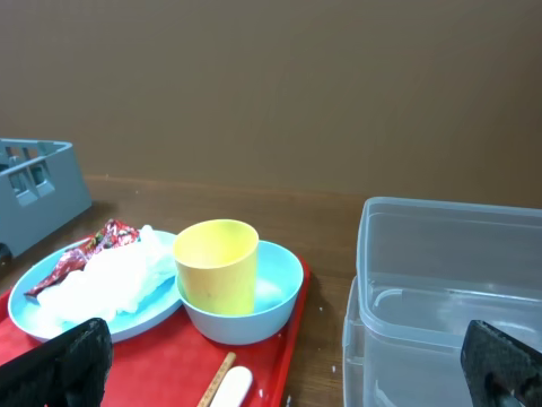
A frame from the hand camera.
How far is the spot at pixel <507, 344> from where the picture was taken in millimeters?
approximately 75 millimetres
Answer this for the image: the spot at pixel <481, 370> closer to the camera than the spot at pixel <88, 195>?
yes
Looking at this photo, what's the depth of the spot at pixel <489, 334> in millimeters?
approximately 82 millimetres
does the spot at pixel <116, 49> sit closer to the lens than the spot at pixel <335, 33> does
no
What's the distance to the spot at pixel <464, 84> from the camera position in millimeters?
approximately 512 millimetres
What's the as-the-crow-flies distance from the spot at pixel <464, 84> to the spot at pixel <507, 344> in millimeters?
approximately 532 millimetres
